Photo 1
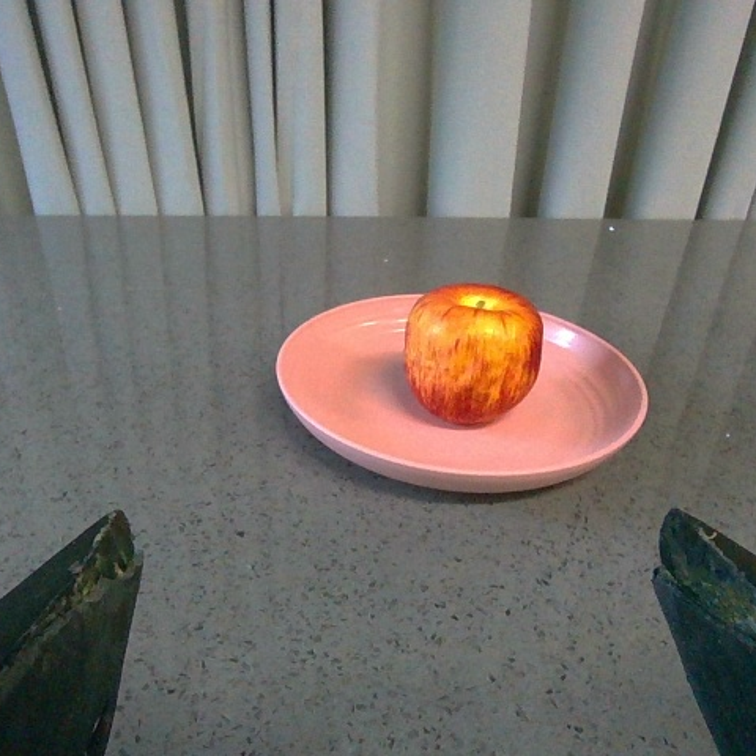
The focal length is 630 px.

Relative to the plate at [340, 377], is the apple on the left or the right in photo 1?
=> Right
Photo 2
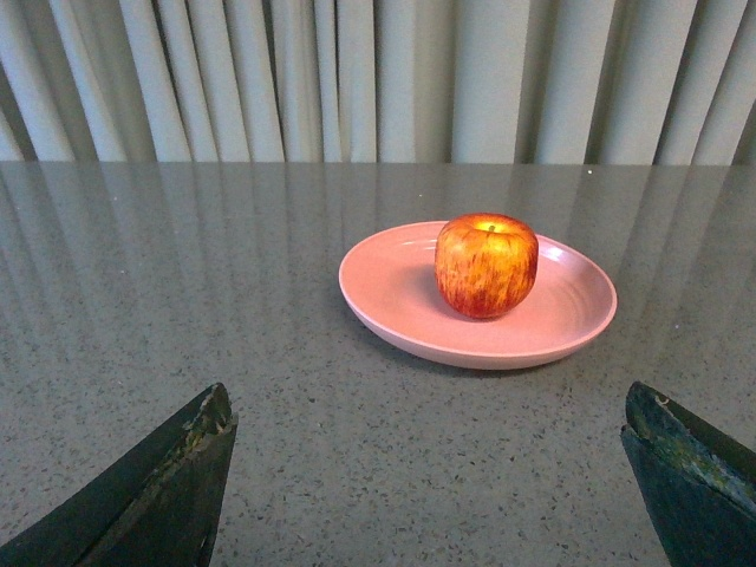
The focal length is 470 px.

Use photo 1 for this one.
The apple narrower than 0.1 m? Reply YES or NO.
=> YES
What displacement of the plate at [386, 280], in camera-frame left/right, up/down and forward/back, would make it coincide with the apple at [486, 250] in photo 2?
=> Right 0.060 m; up 0.017 m; back 0.081 m
